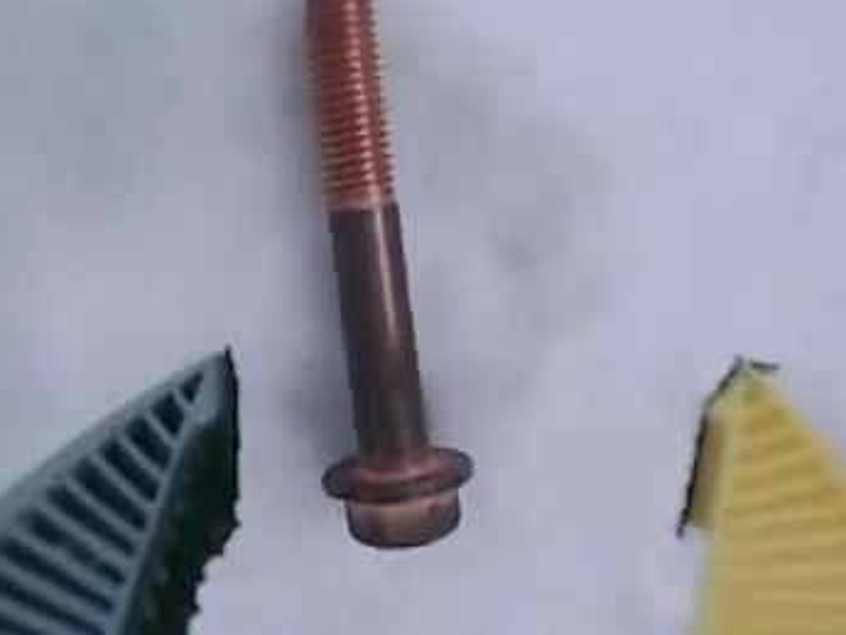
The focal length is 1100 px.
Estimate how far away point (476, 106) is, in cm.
15.7
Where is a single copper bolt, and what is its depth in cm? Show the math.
Position in the image: (376, 270)
Edge pixels: (381, 55), (400, 548)
Size in pixels = sqrt((400 - 381)**2 + (548 - 55)**2) = 493 px
Actual size ~ 6.7 cm
Distance = focal length * actual size / size in pixels = 1100 * 6.7 / 493 = 14.9 cm
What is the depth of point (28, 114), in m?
0.15
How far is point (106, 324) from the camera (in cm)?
15.5
